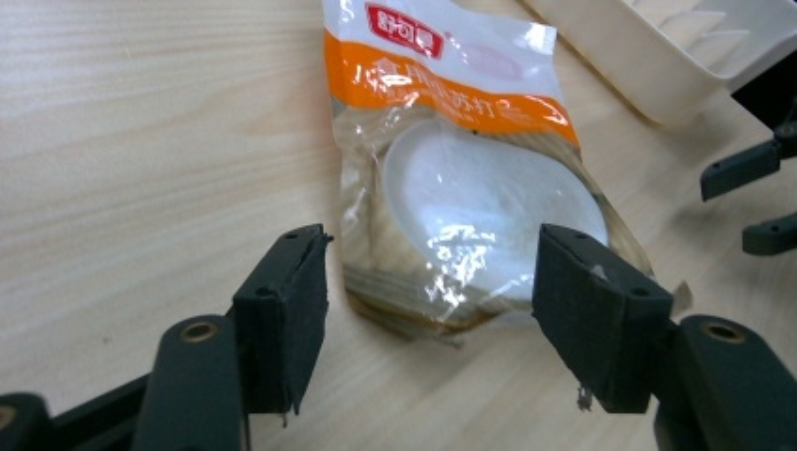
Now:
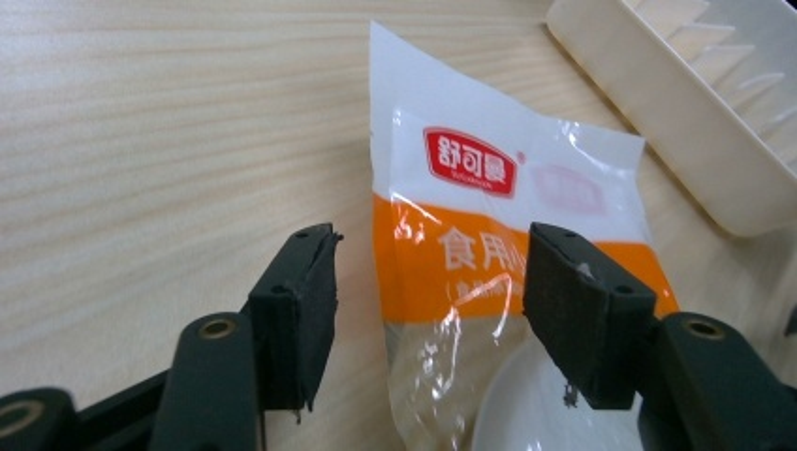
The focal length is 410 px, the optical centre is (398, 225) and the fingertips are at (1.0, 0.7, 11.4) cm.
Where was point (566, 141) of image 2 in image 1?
[489, 30]
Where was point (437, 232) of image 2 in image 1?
[372, 59]
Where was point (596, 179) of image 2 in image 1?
[516, 58]
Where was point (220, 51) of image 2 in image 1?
out of view
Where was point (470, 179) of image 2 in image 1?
[404, 42]
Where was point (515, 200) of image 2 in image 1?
[442, 61]
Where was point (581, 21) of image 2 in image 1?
out of view
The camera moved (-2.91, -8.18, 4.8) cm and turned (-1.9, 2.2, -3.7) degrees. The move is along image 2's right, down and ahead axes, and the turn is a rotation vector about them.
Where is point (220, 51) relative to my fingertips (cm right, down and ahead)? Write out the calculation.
Same point in image 1: out of view, so can't triangulate
Estimated depth ≈ 15.9 cm
Right of the camera = (x - centre x) * depth / focal length = (220 - 398) * 15.9 / 410 = -6.9 cm
Down from the camera = (y - centre y) * depth / focal length = (51 - 225) * 15.9 / 410 = -6.7 cm
Offset = (right, down, depth) - fingertips = (-6.9, -6.7, 15.9) - (1.0, 0.7, 11.4) = (-7.9, -7.4, 4.5) cm
Between the fingers? no
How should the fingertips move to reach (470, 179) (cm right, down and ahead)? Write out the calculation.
Same point in image 1: (404, 42)
Lens distortion: small
With the camera's turn undone = (404, 42) rotated by (1.9, -2.2, 3.7) degrees = (401, 26)
Parallax in y = 26 - 179 = -153 px
Pixels from centre = 26 - 225 = -199 px
Depth = (focal length * move down - pixels from centre * move ahead) / parallax = (410 * (-8.18) - (-199) * 4.8) / (-153) = (-3353.8 - (-955.2)) / (-153) = -2398.6 / (-153) = 15.7 cm
Right of the camera = (x - centre x) * depth / focal length = (470 - 398) * 15.7 / 410 = 2.8 cm
Down from the camera = (y - centre y) * depth / focal length = (179 - 225) * 15.7 / 410 = -1.8 cm
Offset = (right, down, depth) - fingertips = (2.8, -1.8, 15.7) - (1.0, 0.7, 11.4) = (1.8, -2.5, 4.3) cm
Between the fingers? no
